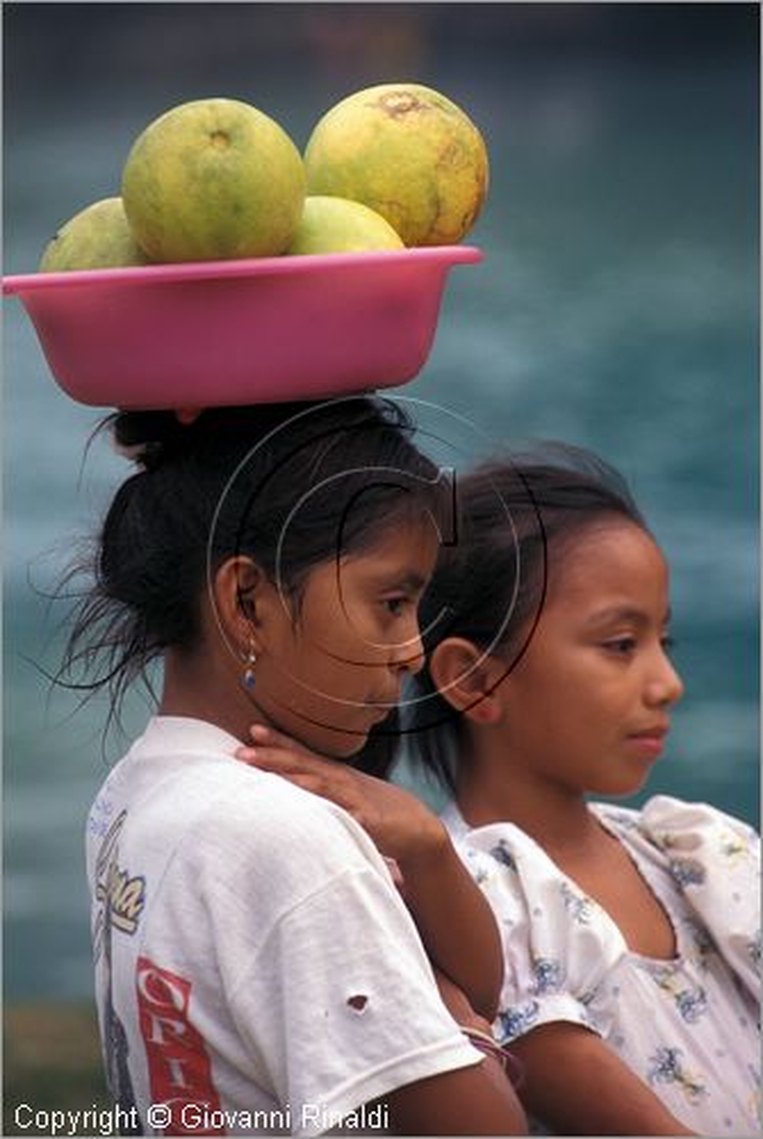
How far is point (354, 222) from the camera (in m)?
4.505
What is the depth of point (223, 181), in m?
4.467
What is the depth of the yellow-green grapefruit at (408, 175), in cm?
456.8
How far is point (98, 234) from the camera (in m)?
4.534
